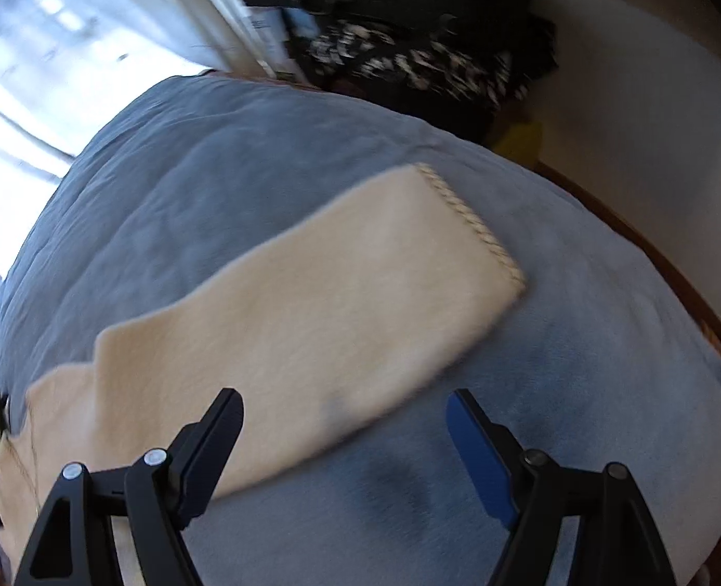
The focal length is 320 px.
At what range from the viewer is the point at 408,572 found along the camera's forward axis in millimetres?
123

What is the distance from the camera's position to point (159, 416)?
0.671 ft

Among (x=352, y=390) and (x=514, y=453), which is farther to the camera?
(x=352, y=390)

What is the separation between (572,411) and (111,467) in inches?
14.03

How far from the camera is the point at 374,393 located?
0.585ft

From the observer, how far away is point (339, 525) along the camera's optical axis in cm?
14.7

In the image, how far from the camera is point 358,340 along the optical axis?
0.195m

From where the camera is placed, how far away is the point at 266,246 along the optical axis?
24.7 cm

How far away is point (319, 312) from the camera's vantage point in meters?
0.210

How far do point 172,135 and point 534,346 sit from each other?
23.28 inches

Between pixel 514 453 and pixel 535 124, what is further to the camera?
pixel 535 124

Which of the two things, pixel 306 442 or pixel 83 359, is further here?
pixel 83 359

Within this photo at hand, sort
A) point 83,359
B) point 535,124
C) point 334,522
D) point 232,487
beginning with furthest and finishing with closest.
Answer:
point 535,124, point 83,359, point 232,487, point 334,522

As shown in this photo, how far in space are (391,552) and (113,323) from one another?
35.8 centimetres

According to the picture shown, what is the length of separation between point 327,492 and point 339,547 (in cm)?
3.6

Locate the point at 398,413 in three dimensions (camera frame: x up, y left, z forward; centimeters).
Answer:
(-6.8, -2.2, 17.2)

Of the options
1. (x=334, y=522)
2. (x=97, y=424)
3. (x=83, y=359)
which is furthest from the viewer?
(x=83, y=359)

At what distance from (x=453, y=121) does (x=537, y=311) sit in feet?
1.593

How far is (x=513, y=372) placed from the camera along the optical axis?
163mm

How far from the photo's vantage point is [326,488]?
0.161 m

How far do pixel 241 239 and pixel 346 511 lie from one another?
230mm

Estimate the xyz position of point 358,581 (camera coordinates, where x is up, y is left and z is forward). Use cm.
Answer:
(-16.4, -0.1, 12.6)

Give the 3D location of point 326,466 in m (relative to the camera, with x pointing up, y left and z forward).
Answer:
(-0.102, 0.019, 0.168)
